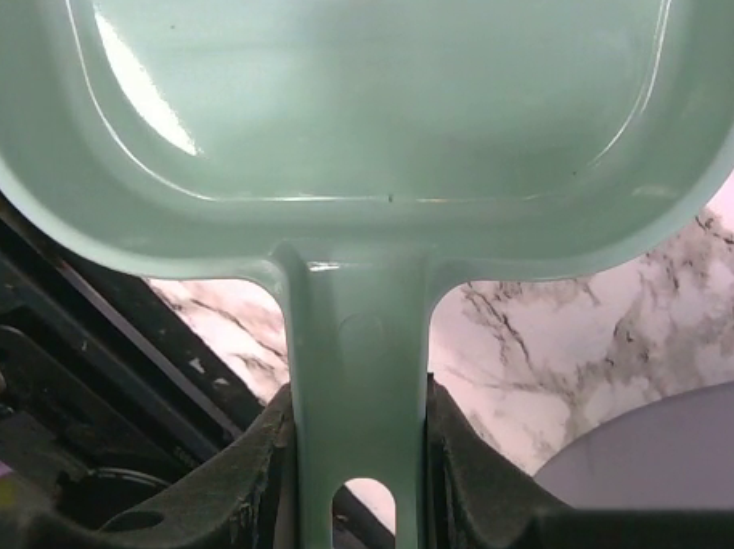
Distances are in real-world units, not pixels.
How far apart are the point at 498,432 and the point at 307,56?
0.159 m

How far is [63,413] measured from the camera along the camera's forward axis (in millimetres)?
246

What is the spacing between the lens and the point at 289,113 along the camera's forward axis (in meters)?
0.143

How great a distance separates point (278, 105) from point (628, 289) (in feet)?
0.394

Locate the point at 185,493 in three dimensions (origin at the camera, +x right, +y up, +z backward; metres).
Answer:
(-0.025, -0.030, -0.085)

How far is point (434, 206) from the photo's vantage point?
0.146m

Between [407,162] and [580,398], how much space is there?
12.4cm

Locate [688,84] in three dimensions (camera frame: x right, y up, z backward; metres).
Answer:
(0.065, 0.039, -0.127)

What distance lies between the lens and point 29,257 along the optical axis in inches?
8.51

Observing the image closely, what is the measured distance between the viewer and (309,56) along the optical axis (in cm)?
13.9

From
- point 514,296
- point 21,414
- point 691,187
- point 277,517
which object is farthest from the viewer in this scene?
point 21,414

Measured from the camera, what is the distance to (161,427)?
25.6cm

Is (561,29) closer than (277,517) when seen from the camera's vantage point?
No

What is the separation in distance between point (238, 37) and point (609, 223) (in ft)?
0.283

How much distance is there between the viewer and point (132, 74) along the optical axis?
0.456 ft

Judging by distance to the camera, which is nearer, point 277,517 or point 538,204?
point 277,517

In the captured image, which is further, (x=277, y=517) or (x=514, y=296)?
(x=514, y=296)

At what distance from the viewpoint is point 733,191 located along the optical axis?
169 millimetres

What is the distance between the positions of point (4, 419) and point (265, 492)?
0.212 meters

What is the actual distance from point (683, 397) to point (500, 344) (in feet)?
0.230

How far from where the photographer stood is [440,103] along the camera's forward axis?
141 mm

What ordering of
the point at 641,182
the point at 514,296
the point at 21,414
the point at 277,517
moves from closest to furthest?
the point at 277,517 < the point at 641,182 < the point at 514,296 < the point at 21,414

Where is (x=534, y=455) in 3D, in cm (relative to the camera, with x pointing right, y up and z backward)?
(6.6, -7.2, -24.3)
